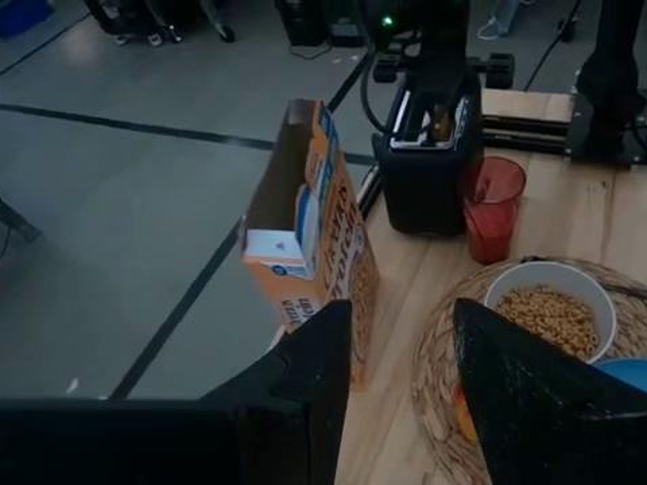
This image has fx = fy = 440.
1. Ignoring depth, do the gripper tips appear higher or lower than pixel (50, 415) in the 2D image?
higher
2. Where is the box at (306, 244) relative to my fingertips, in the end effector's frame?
left by 6.4 centimetres; down by 6.7 centimetres; forward by 24.5 centimetres
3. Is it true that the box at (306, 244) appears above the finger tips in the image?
yes
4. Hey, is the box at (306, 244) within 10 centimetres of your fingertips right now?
no
